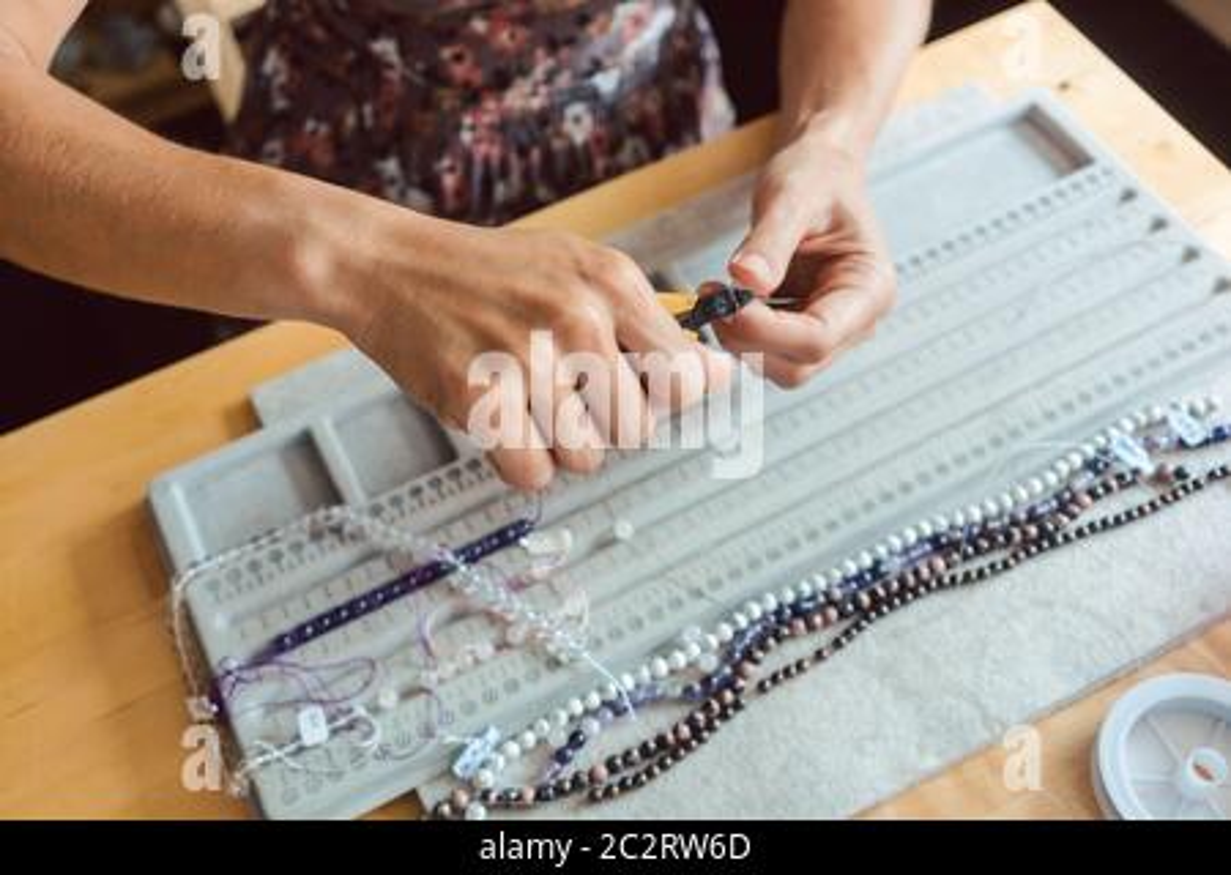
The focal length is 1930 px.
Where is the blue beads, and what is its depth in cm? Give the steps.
Position in the image: (398, 589)
Edge pixels: (263, 652), (532, 523)
Span in the image = √((532 − 263)² + (652 − 523)²) = 298 px
Real span ≈ 12.0 cm
Distance from the camera = focal length × real span / span in the image = 1930 × 12.0 / 298 = 77.7 cm
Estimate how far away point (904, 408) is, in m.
0.82
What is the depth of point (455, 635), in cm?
77.1
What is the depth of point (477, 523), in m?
0.80
